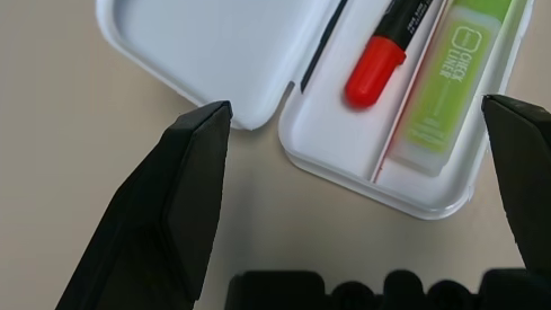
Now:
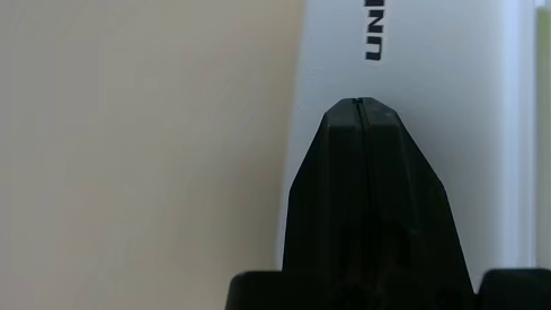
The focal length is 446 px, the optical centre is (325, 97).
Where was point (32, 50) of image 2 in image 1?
out of view
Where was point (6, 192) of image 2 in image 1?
[46, 22]
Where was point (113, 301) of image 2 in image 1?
[108, 128]
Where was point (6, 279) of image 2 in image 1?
[20, 87]
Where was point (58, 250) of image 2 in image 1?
[74, 78]
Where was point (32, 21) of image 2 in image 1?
out of view
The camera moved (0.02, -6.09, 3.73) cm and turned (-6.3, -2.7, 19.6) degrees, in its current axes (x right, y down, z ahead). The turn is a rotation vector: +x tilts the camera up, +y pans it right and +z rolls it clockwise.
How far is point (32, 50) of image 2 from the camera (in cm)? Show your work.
Same point in image 1: out of view, so can't triangulate
Depth by eye: about 22.7 cm
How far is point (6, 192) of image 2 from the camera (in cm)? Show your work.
Same point in image 1: (46, 22)
Lens distortion: small
Corrected for the turn = (46, 22) rotated by (6.3, 2.7, -19.6) degrees = (54, 68)
Shift in y = 68 - 192 = -124 px
Pixels from centre = 68 - 97 = -29 px
Depth = (focal length * move down - pixels from centre * move ahead) / shift = (446 * (-6.09) - (-29) * 3.73) / (-124) = (-2716.14 - (-108.17)) / (-124) = -2607.97 / (-124) = 21.0 cm
